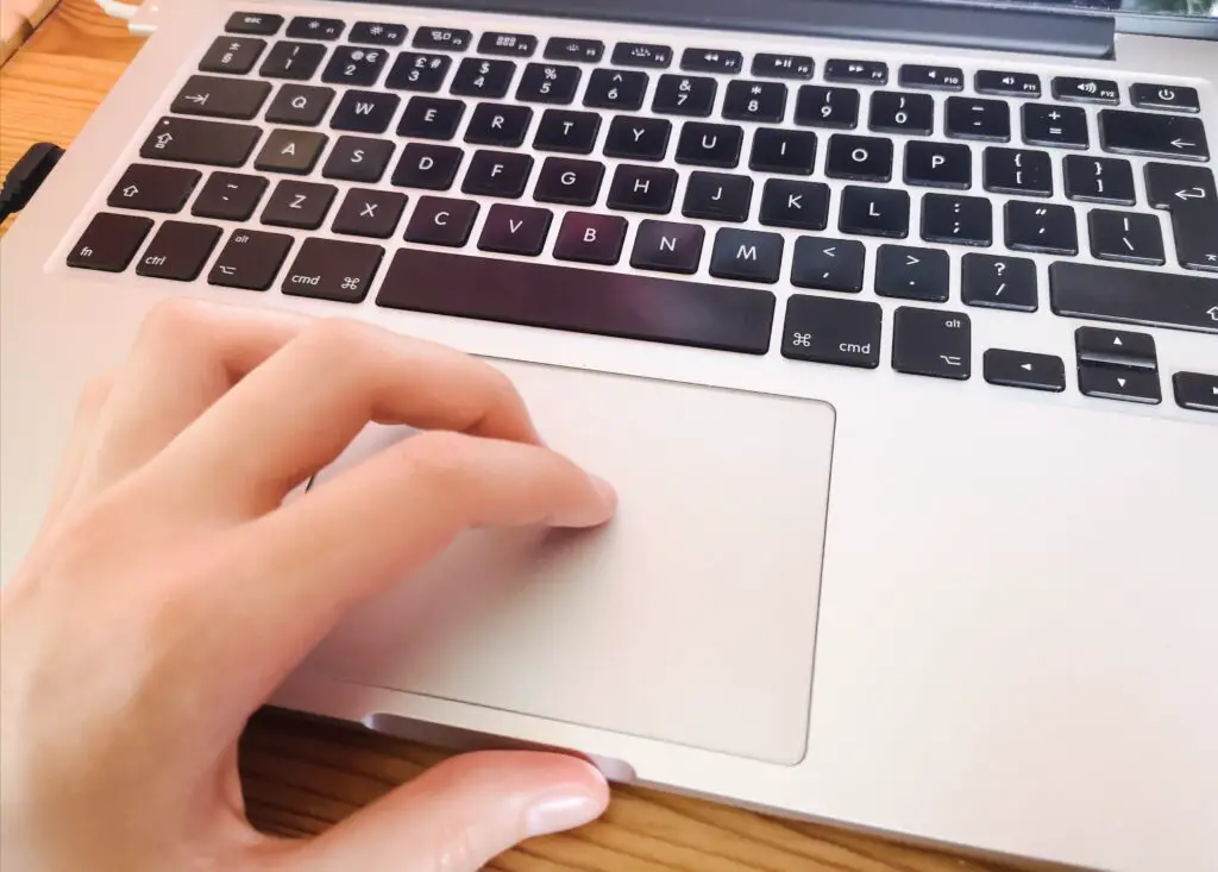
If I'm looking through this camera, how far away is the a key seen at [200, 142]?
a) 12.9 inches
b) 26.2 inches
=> a)
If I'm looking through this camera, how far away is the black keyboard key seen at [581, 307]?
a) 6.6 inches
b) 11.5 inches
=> b)
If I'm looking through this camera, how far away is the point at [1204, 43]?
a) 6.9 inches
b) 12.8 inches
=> b)
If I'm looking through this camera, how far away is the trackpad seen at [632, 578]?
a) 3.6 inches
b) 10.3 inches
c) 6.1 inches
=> b)
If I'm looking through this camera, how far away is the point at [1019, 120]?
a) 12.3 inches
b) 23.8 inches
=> a)
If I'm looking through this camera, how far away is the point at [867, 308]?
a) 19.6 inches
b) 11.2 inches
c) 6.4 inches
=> b)
